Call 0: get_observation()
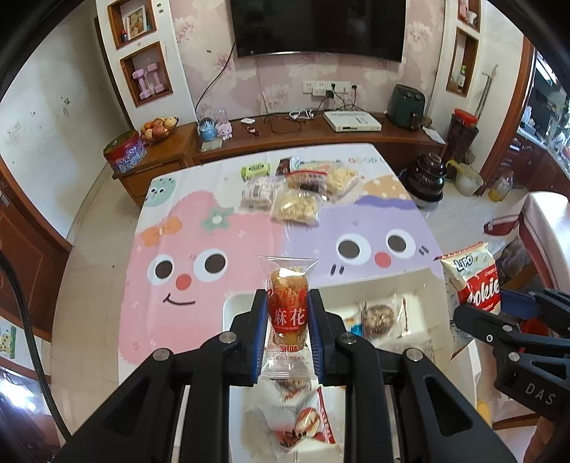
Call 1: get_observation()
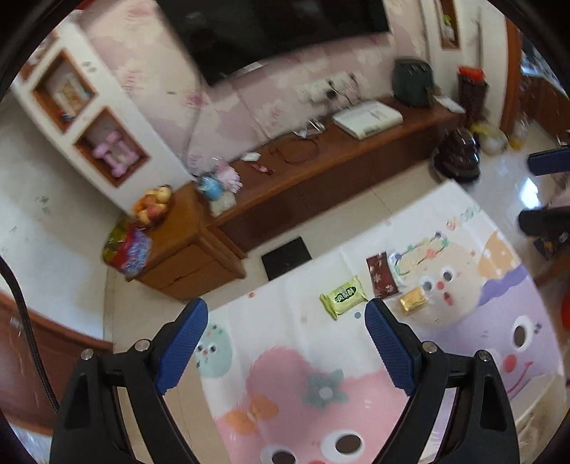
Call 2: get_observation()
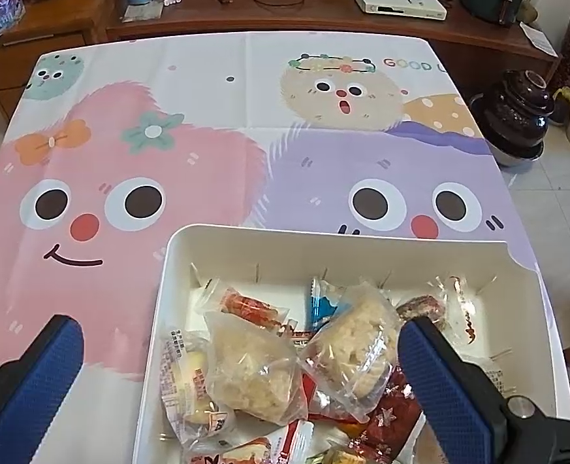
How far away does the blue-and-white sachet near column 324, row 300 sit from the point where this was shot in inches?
13.6 in
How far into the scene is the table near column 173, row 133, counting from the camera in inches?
18.0 in
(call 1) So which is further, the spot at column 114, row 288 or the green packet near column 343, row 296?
The spot at column 114, row 288
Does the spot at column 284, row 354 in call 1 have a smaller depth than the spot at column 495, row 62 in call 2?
Yes
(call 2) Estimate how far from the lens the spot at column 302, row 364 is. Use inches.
10.5 in
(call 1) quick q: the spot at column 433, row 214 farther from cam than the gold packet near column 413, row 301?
Yes
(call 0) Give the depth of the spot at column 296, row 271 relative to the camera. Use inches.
4.8 in
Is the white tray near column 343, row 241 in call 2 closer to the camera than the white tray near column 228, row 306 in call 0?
No
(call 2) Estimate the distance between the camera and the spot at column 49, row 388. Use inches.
3.3 in
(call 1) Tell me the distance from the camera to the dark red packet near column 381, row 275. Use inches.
12.6 in
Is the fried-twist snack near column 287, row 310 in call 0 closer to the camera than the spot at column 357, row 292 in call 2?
Yes
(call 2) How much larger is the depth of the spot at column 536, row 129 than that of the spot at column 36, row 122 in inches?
30.7 in
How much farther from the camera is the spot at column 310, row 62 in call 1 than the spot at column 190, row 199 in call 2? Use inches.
17.3 in
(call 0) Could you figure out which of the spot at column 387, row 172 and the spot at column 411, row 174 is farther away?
The spot at column 411, row 174
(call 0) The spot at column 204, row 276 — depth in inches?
14.6 in
